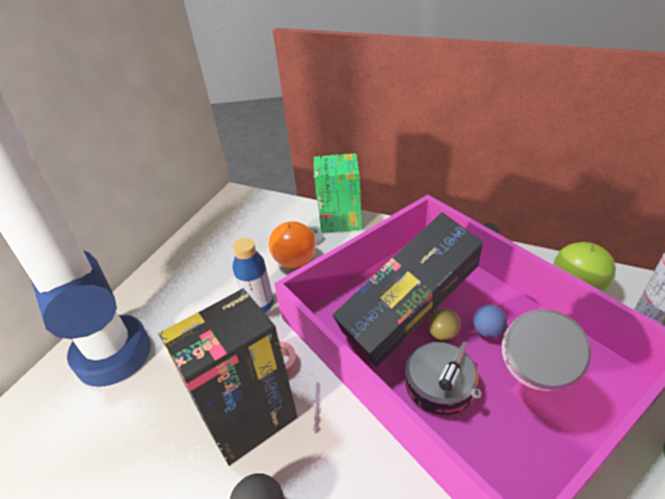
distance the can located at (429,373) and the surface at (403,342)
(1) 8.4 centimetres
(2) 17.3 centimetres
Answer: 1
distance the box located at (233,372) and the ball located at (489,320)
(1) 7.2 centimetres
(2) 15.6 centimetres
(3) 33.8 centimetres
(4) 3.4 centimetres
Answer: 3
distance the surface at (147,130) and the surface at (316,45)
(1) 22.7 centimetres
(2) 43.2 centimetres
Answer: 2
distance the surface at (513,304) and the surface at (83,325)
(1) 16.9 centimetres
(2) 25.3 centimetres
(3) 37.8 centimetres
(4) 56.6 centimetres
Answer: 4
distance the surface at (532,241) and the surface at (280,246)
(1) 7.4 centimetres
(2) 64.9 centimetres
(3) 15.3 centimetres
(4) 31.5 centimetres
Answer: 2
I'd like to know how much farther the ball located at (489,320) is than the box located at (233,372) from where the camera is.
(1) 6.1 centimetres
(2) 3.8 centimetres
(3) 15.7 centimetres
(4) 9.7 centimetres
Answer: 3
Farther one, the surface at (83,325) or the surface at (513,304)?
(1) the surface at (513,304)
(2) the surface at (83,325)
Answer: 1
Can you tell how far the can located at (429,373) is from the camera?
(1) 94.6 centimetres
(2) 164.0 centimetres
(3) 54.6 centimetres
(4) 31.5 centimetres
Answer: 3
